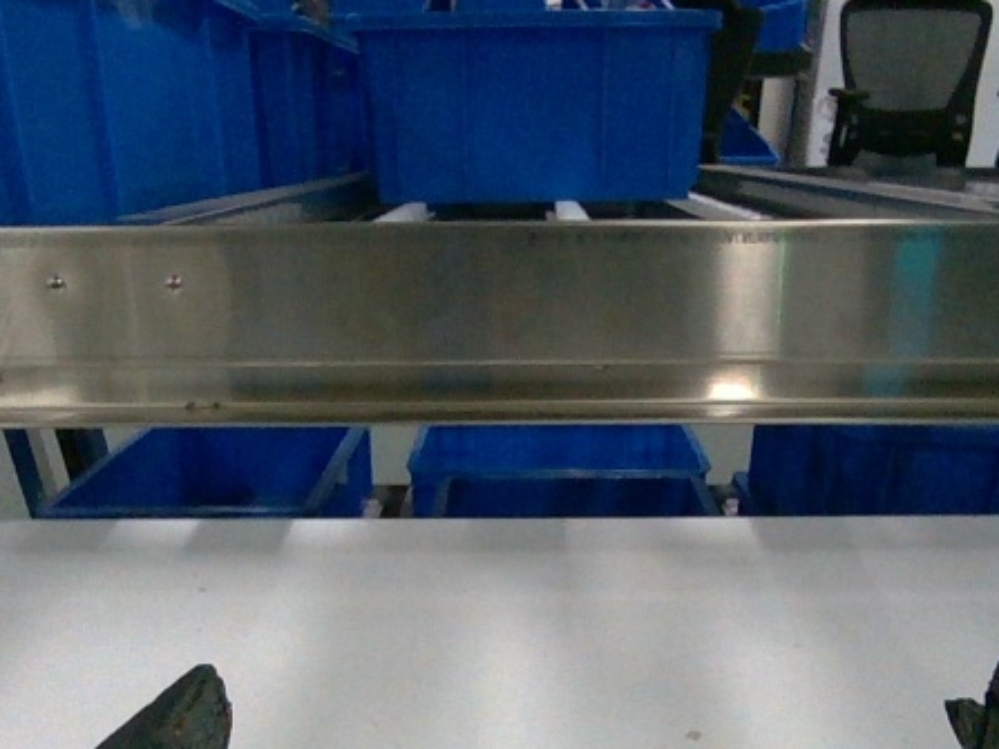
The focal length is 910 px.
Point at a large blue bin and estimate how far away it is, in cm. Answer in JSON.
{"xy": [477, 115], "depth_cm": 87.4}
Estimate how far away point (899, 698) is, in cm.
40.4
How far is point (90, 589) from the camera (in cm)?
47.5
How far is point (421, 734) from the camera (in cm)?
38.3
